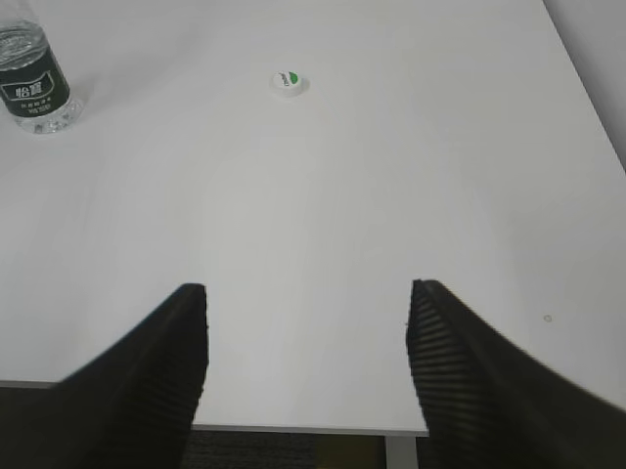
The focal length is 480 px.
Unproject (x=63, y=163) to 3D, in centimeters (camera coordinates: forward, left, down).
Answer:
(46.5, 24.3, -5.1)

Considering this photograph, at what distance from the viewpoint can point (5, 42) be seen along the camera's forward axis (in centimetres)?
37.7

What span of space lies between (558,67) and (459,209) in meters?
0.265

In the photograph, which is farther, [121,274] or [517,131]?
[517,131]

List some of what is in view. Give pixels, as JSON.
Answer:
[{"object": "table leg", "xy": [399, 451]}]

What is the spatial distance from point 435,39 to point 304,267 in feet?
1.207

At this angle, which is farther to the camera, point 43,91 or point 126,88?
point 126,88

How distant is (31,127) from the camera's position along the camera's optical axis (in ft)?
1.462

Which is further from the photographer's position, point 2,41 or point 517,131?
point 517,131

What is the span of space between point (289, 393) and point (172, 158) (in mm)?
256

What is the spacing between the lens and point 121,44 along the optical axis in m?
0.582

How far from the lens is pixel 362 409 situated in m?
0.337

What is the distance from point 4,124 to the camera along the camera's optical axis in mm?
491

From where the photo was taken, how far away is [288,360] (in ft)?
1.169

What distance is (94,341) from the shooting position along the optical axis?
0.360m

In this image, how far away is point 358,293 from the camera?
390 millimetres

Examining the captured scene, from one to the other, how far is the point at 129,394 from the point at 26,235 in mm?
406

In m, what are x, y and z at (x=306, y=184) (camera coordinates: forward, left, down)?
(0.459, 0.009, -0.031)
